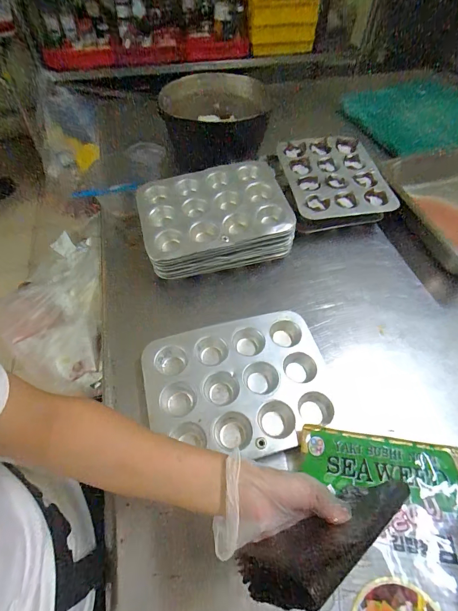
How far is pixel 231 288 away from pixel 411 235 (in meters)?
0.688

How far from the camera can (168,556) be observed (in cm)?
34.3

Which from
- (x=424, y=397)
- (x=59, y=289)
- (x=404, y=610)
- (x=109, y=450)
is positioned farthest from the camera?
(x=59, y=289)

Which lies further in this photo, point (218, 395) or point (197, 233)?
point (197, 233)

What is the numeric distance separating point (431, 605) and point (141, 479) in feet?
1.023

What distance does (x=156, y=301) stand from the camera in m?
1.198

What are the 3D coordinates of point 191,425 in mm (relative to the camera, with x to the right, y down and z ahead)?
(-46, 149, 405)

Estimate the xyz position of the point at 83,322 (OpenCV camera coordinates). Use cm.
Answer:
(-53.2, 6.3, 119.5)

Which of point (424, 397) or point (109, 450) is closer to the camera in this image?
point (109, 450)

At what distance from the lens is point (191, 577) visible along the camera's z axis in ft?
1.098

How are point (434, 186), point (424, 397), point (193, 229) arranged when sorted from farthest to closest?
point (434, 186)
point (193, 229)
point (424, 397)

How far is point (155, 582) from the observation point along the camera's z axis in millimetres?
332

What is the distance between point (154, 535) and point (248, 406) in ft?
0.563

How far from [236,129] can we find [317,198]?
214 mm

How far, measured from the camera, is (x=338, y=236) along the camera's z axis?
0.624 meters

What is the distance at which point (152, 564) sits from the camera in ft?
1.113

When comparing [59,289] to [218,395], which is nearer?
[218,395]

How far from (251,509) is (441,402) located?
1.061ft

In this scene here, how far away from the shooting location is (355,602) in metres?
0.322

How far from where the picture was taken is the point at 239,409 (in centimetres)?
41.6

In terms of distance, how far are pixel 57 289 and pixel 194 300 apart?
478mm

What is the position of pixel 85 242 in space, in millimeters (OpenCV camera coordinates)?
(-521, -227, 1184)

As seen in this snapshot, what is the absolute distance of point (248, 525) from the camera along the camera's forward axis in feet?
0.870
